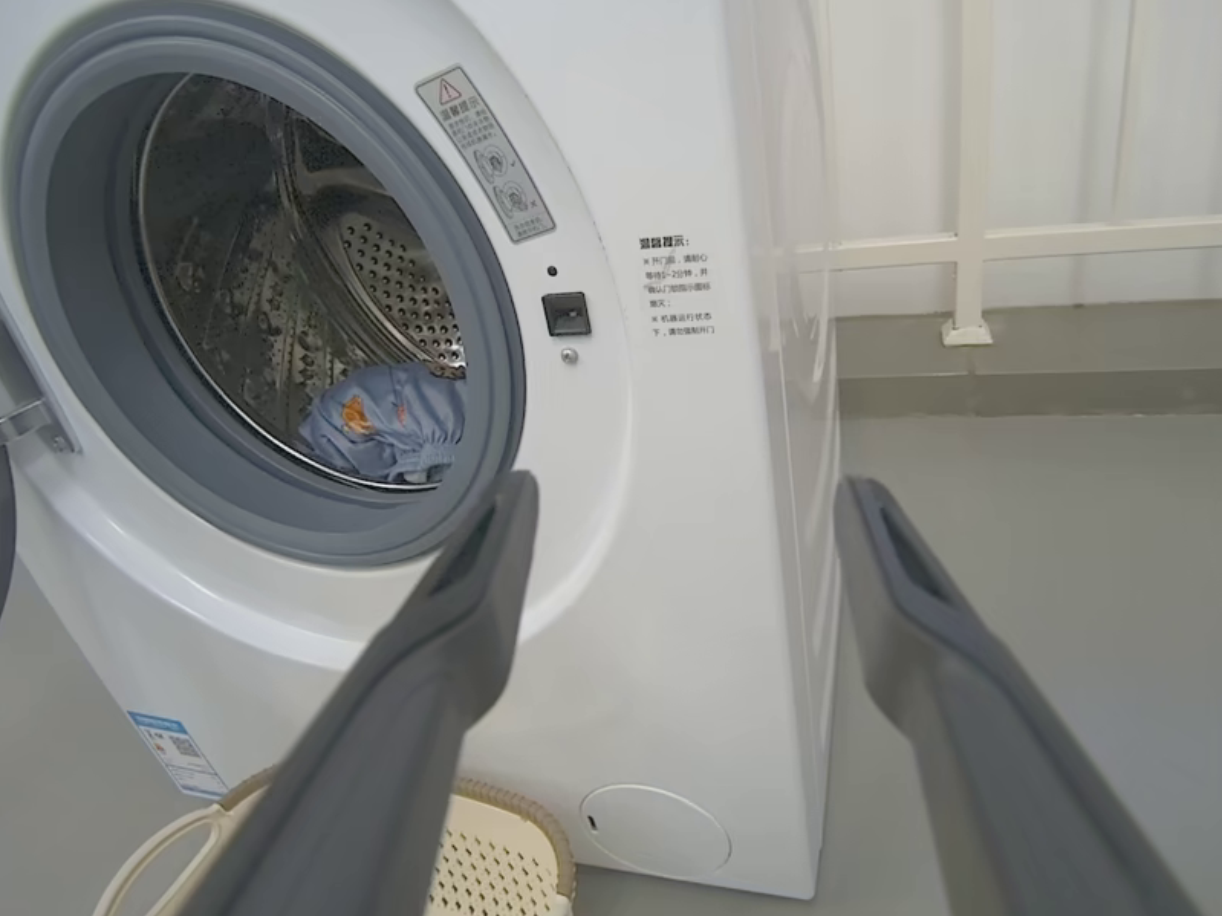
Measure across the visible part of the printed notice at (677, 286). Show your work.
Actual size ≈ 4.5 cm
Endpoints: (671, 234), (684, 337)
Apparent size = √((684 - 671)² + (337 - 234)²) = 104 px
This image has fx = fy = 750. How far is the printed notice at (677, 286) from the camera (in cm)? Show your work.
Distance from the camera = focal length × actual size / apparent size = 750 × 4.5 / 104 = 32.5 cm
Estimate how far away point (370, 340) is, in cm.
76.0
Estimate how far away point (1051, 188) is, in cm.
103.3
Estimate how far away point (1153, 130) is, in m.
0.978
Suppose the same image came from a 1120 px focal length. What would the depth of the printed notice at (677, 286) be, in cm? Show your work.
Distance from the camera = focal length × actual size / apparent size = 1120 × 4.5 / 104 = 48.5 cm
